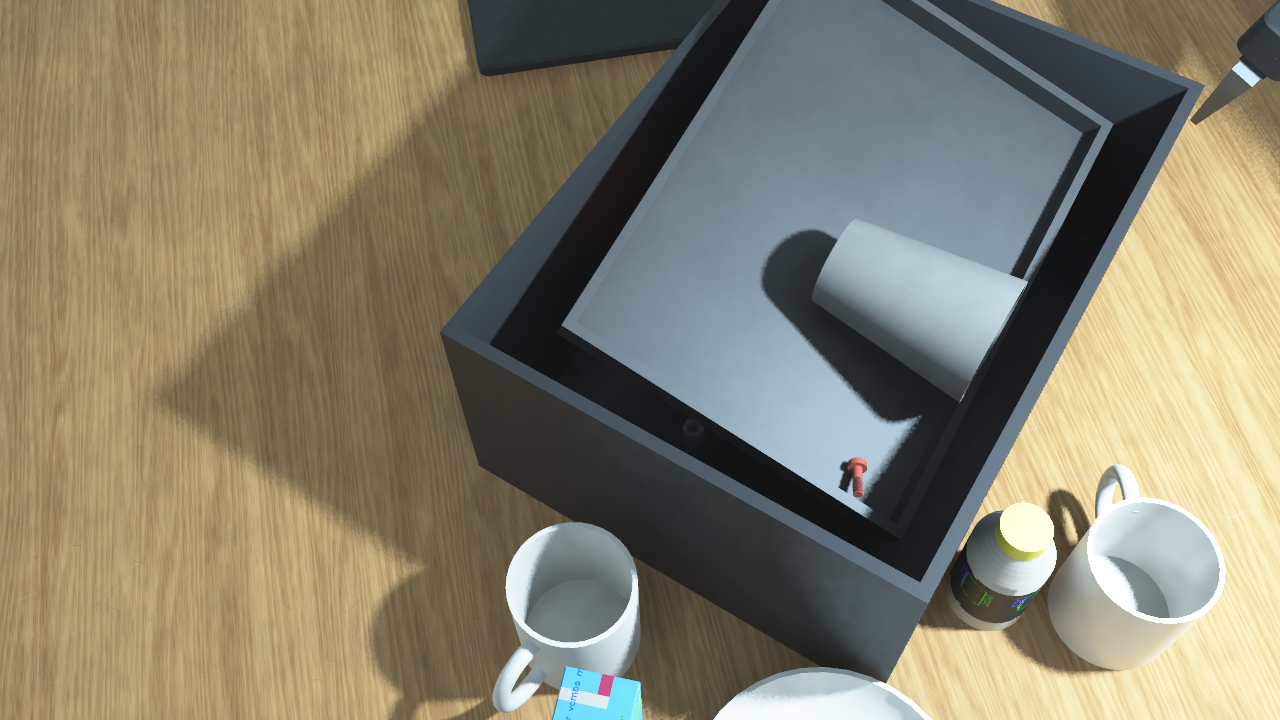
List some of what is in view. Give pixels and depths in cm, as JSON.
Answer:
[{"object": "cup", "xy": [917, 302], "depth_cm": 68.7}]

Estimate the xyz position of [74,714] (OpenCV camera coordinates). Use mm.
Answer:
(-346, 217, 758)

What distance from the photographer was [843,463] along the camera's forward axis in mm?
735

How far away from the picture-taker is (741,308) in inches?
29.26

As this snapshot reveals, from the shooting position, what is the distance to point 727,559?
2.342ft

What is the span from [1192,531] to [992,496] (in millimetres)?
133

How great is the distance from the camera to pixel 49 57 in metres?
1.043

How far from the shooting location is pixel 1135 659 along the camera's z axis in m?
0.742

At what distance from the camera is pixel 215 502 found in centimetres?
82.9

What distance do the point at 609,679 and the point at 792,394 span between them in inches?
9.16

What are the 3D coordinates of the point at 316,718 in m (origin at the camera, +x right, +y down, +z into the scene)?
(-0.197, 0.218, 0.754)

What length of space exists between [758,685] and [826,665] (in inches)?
2.28

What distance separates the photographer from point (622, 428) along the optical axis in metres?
0.660

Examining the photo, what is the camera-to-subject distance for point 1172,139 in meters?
0.756

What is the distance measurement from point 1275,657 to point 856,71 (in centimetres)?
44.7

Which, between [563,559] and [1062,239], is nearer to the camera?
[563,559]

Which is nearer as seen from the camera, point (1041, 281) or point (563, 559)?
point (563, 559)

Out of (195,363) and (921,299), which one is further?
(195,363)
